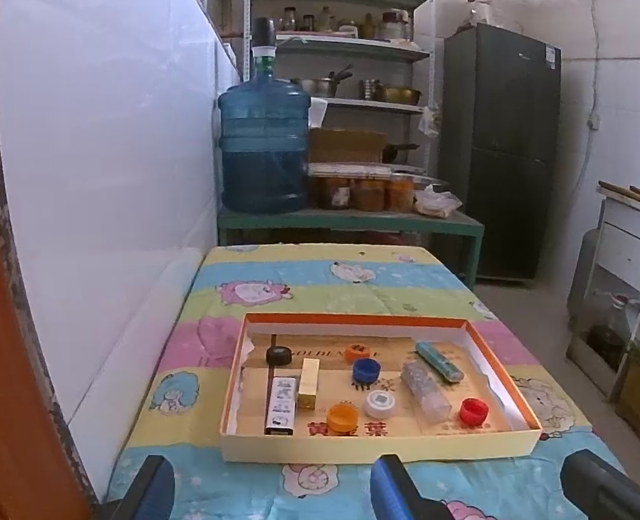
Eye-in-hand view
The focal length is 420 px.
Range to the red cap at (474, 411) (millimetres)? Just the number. 385
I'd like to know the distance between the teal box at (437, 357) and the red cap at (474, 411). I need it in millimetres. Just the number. 98
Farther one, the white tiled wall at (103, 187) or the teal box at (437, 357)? teal box
